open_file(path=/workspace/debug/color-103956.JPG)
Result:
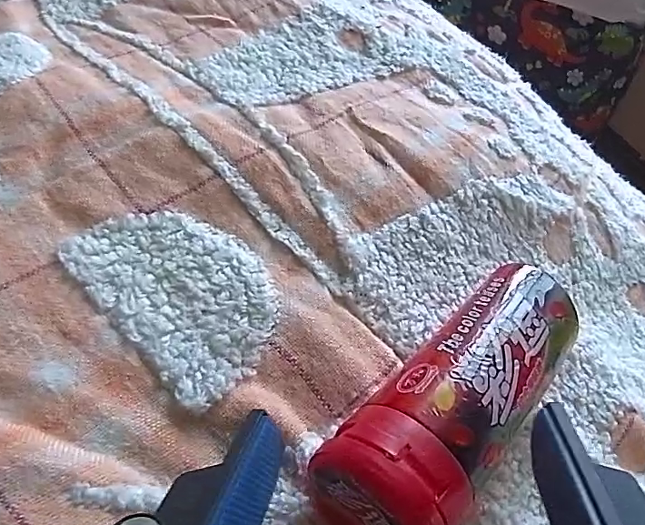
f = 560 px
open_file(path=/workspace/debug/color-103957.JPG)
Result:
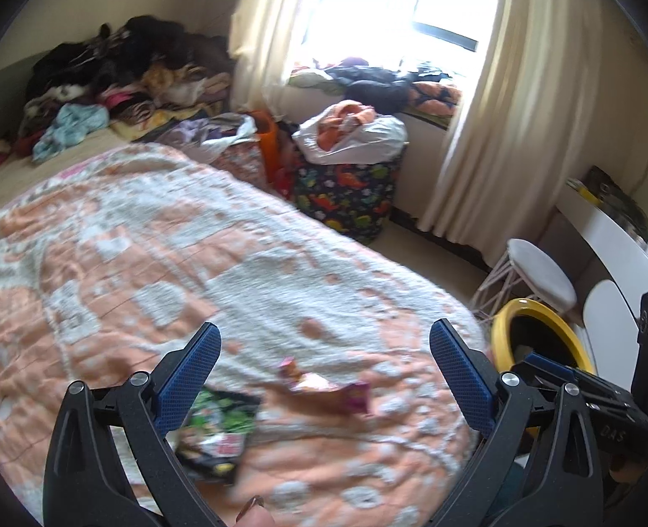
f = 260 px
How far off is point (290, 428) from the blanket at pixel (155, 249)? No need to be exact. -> 25 cm
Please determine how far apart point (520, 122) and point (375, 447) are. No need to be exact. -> 137 cm
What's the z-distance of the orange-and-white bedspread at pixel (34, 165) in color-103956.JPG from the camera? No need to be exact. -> 15 cm
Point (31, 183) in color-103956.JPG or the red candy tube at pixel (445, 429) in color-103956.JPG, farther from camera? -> Point (31, 183) in color-103956.JPG
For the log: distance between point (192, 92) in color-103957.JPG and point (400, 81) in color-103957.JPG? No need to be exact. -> 117 cm
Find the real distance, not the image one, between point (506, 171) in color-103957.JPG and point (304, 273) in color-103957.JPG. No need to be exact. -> 124 cm
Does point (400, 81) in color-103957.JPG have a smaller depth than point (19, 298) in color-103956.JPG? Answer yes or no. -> No
